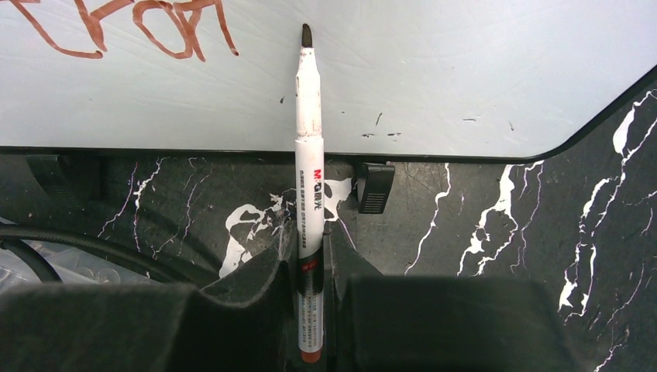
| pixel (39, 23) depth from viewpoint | 3.9 inches |
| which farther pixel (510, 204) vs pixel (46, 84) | Pixel (510, 204) |
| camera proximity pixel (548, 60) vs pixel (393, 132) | Pixel (548, 60) |
